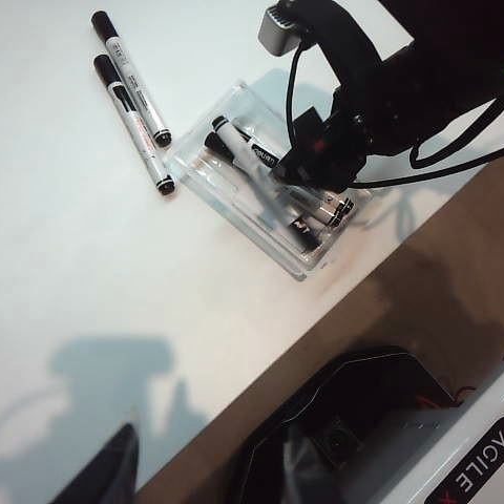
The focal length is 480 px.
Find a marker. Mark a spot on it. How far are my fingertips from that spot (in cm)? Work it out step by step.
Where the fingertips would meet: pixel (210, 444), depth ≈ 9.5 cm
Marker: pixel (104, 67), depth ≈ 44.1 cm
Forward = object depth - fingertip depth = 44.1 - 9.5 = 34.6 cm
Right of the fingertips ≈ -13.1 cm
Down from the fingertips ≈ -20.9 cm
Straight-line distance = √(forward² + right² + down²) = √(34.6² + (-13.1)² + (-20.9)²) = 42.5 cm
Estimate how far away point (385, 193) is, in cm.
46.0
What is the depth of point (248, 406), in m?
1.105
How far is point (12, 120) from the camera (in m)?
0.435
